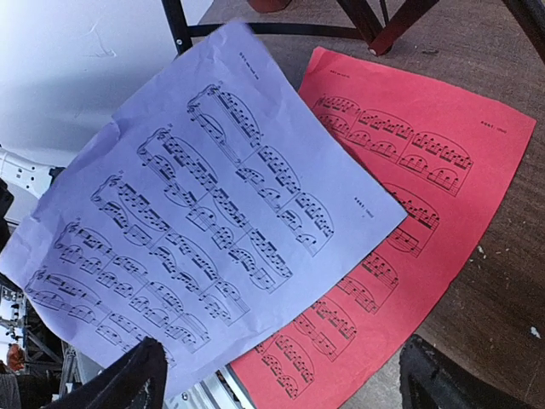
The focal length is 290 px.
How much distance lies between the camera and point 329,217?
0.669 ft

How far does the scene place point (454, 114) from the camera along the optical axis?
0.559ft

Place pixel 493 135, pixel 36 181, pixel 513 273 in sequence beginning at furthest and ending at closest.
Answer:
pixel 36 181 > pixel 493 135 > pixel 513 273

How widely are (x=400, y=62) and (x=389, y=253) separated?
15.8 centimetres

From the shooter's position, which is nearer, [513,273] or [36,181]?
[513,273]

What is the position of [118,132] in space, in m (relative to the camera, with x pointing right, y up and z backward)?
(-0.098, 0.044, -0.158)

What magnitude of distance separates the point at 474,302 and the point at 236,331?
17.9 centimetres

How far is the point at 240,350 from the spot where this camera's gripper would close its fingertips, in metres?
0.156

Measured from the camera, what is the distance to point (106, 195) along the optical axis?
0.163m

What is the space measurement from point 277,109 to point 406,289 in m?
0.145

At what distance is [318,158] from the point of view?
20.2 centimetres

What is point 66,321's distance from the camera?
0.582 ft

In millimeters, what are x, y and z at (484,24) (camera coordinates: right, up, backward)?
(171, 146, -162)

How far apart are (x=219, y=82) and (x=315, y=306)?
6.64 inches

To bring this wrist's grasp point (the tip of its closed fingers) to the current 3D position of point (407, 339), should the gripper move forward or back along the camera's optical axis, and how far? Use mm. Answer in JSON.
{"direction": "forward", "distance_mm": 62}

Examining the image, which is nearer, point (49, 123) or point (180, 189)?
point (180, 189)

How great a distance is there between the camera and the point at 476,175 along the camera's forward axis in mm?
152

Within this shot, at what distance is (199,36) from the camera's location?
0.196 m

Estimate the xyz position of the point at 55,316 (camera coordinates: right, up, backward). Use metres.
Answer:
(-0.176, -0.091, -0.170)

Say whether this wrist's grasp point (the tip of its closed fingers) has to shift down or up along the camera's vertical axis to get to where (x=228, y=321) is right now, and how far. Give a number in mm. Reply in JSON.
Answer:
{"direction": "down", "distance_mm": 41}

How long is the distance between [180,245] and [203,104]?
0.097m

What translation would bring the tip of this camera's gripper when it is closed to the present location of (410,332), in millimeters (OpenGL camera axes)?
(82, -26, -61)

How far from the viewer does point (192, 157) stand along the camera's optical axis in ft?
0.588

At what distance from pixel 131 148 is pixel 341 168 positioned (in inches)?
5.59

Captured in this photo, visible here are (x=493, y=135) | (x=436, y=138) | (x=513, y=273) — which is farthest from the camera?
(x=436, y=138)

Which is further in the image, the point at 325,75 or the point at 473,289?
the point at 325,75

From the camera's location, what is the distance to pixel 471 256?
0.143 metres
